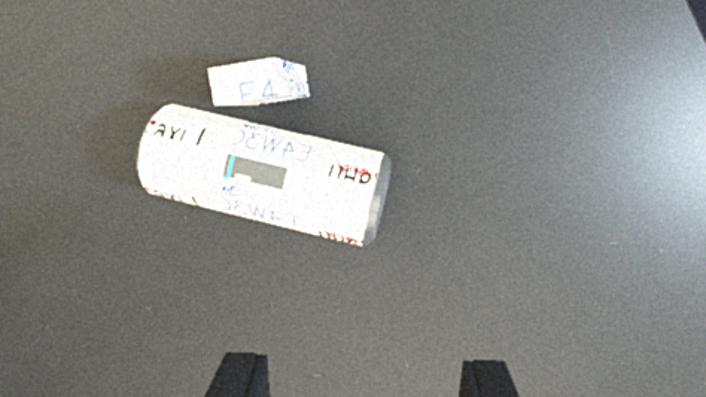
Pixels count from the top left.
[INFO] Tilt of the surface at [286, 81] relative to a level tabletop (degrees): 90
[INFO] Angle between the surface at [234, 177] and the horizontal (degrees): 1
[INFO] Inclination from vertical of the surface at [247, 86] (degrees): 90
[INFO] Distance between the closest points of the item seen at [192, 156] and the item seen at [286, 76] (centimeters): 0.8
